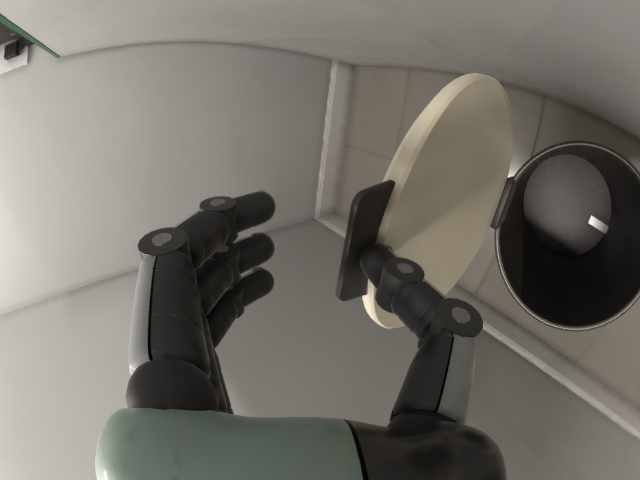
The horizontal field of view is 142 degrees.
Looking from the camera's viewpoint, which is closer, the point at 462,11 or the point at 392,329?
the point at 462,11

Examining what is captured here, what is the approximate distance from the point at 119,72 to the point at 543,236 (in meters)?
1.06

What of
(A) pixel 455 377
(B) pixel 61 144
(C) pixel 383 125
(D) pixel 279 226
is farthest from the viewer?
(D) pixel 279 226

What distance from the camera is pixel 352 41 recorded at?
1.492ft

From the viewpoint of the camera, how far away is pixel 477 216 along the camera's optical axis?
0.23m

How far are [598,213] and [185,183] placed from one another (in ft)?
3.37

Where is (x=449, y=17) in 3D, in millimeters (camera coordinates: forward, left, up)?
(219, -169, 291)

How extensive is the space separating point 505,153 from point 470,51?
28.0cm

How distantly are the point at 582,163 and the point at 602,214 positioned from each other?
0.400ft

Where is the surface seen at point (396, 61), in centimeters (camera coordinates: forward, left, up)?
(58.4, -21.4, 50.0)

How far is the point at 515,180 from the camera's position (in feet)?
0.84

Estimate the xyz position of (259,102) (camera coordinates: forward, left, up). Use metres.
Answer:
(0.651, 0.172, 0.390)

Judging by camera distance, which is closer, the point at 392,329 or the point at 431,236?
the point at 431,236

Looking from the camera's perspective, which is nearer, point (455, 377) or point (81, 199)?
point (455, 377)

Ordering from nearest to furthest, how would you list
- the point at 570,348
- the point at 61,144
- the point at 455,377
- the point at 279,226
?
the point at 455,377 → the point at 61,144 → the point at 570,348 → the point at 279,226

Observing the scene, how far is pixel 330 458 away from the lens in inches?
0.98

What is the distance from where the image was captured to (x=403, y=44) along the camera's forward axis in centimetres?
40.5

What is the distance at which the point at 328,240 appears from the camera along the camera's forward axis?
88.3cm

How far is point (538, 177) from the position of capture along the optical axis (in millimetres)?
434

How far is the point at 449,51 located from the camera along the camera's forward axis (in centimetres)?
36.6

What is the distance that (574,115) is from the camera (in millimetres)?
330

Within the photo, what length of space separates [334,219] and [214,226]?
0.92 metres

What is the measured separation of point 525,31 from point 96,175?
33.08 inches
